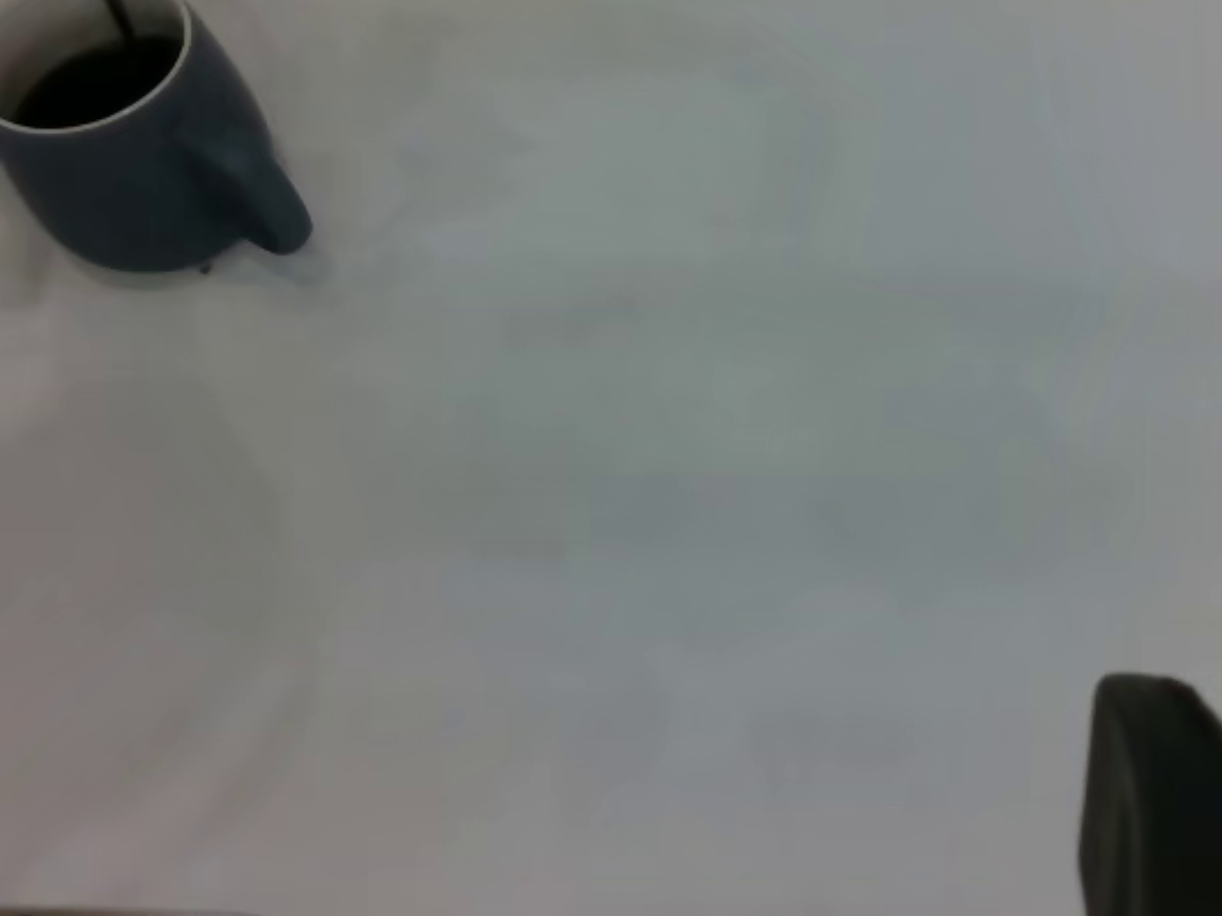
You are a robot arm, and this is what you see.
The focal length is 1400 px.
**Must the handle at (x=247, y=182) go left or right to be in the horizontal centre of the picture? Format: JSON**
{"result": "right"}

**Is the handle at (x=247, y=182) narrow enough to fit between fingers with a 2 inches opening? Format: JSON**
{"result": true}

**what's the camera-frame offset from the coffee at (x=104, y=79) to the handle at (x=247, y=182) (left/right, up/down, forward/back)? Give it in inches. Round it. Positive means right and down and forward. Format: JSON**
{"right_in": 2, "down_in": 2, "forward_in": 0}

